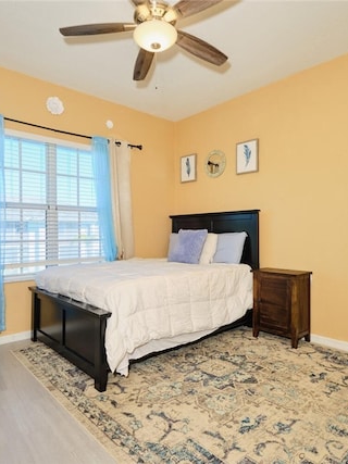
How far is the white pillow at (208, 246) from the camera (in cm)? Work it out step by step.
Endpoints: (214, 233), (204, 264)
Physical span ≈ 39.0 cm
Span in pixels = √((214 − 204)² + (264 − 233)²) = 33 px
Focal length ≈ 310 px
Depth = focal length × physical span ÷ span in pixels = 310 × 39.0 ÷ 33 = 366.4 cm
